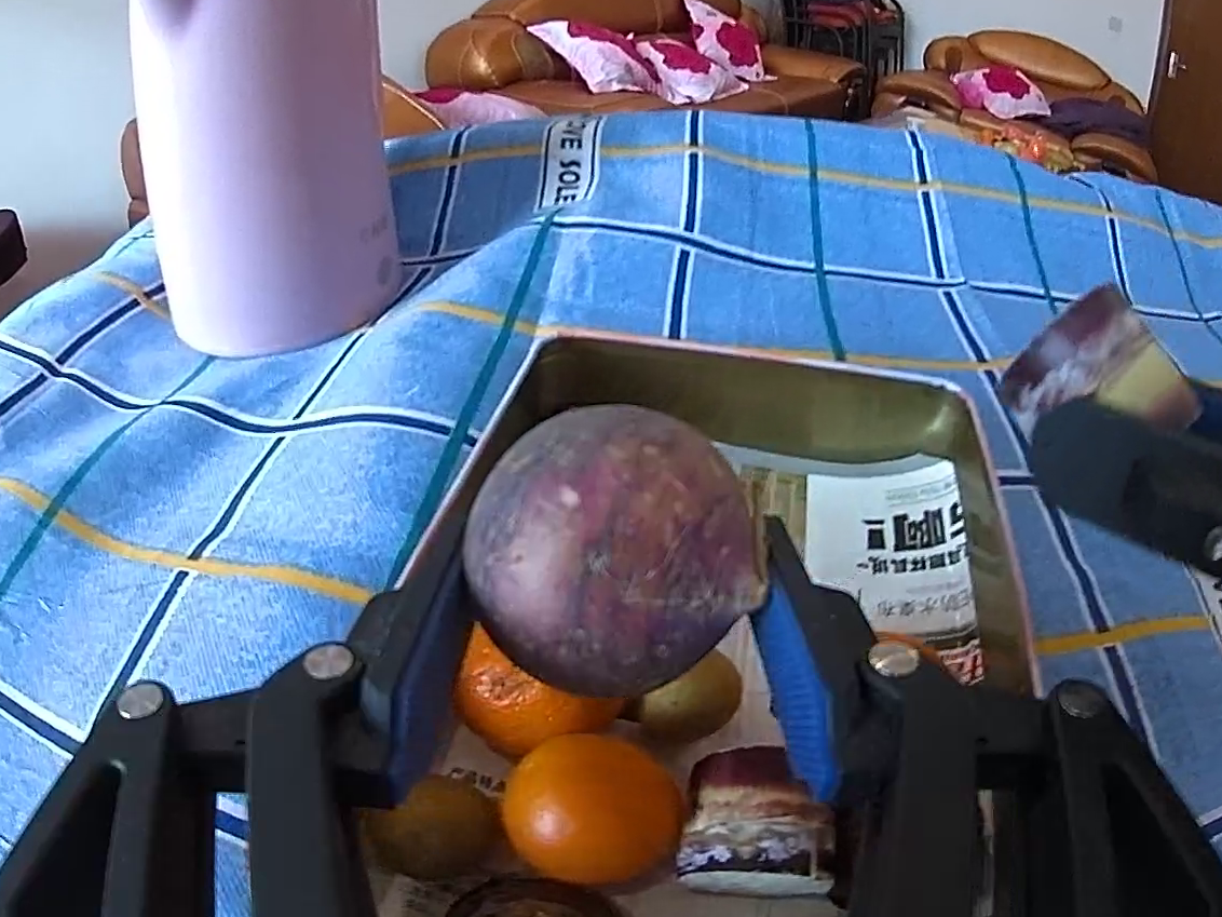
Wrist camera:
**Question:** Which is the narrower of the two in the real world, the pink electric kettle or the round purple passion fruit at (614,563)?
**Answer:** The round purple passion fruit

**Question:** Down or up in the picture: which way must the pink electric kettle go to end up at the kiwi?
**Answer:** Down

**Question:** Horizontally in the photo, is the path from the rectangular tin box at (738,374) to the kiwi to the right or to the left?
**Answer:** Left

